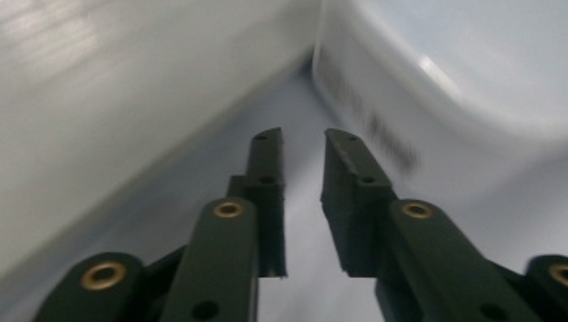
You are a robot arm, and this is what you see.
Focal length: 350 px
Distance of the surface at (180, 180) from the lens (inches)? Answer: 5.9 in
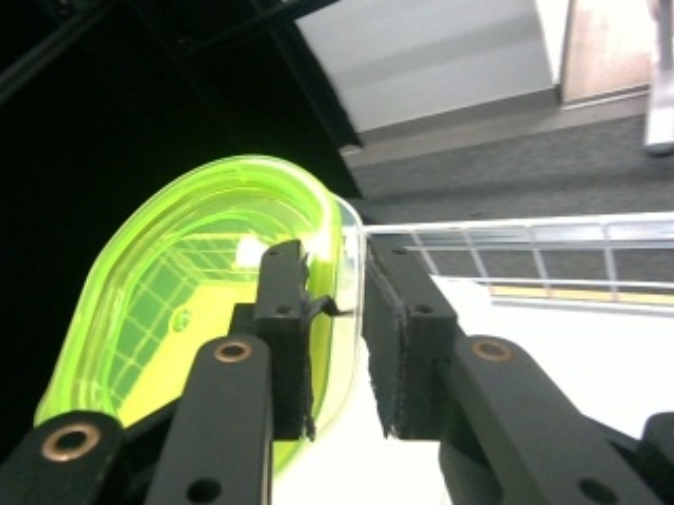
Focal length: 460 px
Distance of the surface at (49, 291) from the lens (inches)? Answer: 39.7 in
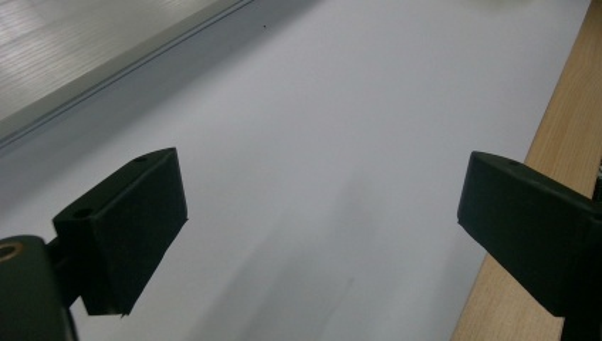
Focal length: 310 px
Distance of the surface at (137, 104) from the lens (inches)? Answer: 7.7 in
